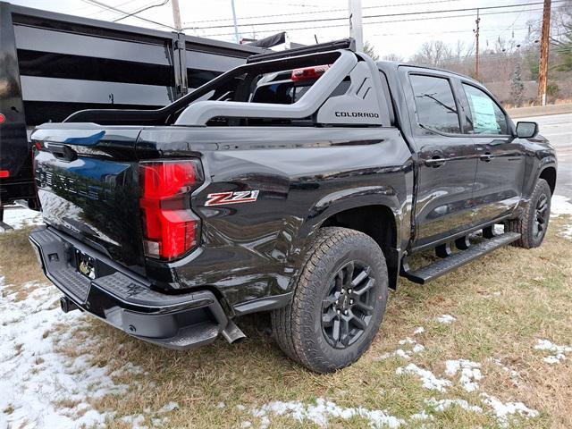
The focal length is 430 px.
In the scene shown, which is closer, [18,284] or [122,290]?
[122,290]

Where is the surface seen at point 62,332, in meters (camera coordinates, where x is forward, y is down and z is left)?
(3.28, 0.91, 1.71)

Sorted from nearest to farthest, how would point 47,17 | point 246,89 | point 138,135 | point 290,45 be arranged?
1. point 138,135
2. point 246,89
3. point 47,17
4. point 290,45

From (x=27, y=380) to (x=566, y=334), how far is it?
3626 millimetres

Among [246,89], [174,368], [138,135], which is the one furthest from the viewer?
[246,89]

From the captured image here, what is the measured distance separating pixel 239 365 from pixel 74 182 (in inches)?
59.3

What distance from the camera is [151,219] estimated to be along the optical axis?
1928mm

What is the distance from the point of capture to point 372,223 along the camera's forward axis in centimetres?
310

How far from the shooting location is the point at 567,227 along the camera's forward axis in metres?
5.86

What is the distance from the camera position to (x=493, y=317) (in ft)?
10.9

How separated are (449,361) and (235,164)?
6.27ft

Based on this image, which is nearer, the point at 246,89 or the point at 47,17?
the point at 246,89

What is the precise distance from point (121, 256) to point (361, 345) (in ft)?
5.19

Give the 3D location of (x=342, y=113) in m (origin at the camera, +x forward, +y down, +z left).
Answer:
(2.70, -0.63, -0.36)

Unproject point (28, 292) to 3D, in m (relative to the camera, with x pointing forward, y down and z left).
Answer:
(4.04, 0.74, 2.43)

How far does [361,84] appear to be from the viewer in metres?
2.91

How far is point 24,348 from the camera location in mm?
3062

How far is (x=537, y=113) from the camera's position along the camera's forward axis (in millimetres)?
25203

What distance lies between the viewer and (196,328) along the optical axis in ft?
6.72

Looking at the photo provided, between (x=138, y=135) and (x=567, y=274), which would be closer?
(x=138, y=135)

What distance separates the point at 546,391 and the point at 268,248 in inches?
71.5

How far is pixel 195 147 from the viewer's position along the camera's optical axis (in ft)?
6.31

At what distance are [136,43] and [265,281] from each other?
489 centimetres
